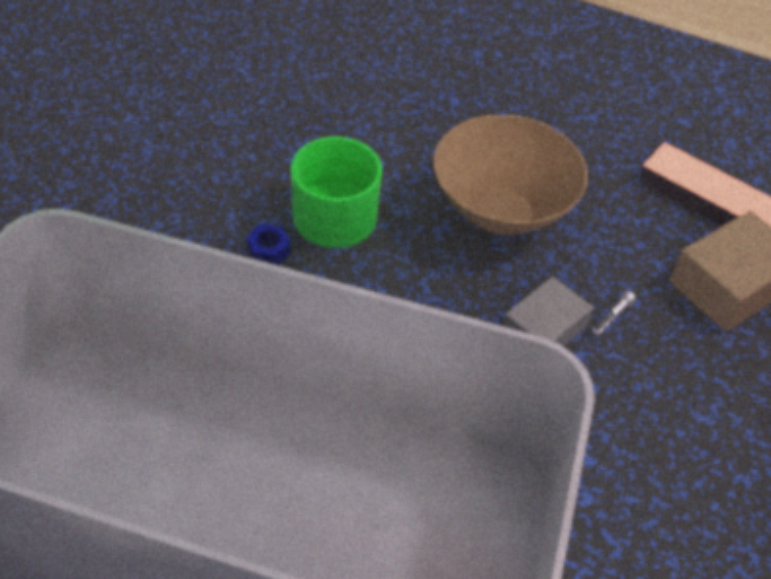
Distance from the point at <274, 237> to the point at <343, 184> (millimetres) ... 69 mm
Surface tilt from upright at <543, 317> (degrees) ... 90°
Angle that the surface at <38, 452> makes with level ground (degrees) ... 0°
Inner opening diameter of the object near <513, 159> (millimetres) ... 101 mm
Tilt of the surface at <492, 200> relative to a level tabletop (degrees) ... 1°
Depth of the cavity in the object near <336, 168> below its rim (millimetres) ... 41 mm
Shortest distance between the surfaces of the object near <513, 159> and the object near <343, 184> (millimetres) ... 36 mm
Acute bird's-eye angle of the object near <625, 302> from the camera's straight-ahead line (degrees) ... 38°
